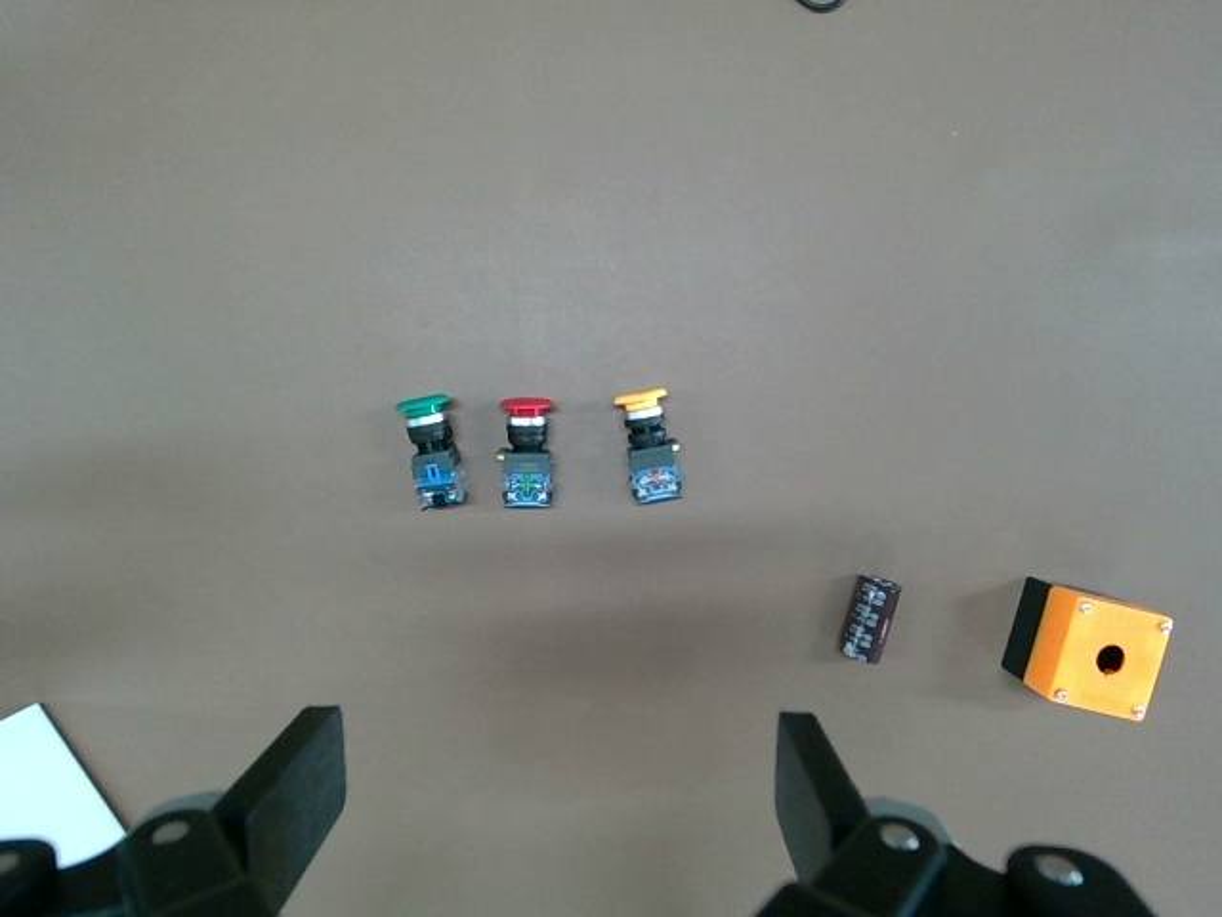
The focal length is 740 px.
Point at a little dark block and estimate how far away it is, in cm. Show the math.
Position in the image: (873, 621)
Endpoints: (856, 660), (880, 580)
Apparent size = √((880 - 856)² + (660 - 580)²) = 84 px
Physical size ≈ 6.3 cm
Depth = focal length × physical size / apparent size = 740 × 6.3 / 84 = 55.5 cm
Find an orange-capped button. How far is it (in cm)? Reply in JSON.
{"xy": [650, 447], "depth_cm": 53.7}
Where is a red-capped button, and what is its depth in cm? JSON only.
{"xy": [524, 455], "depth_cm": 53.1}
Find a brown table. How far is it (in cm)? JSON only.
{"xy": [802, 211], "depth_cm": 54.5}
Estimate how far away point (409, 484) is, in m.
0.559
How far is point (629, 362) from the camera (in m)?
0.554
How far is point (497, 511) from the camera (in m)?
0.563
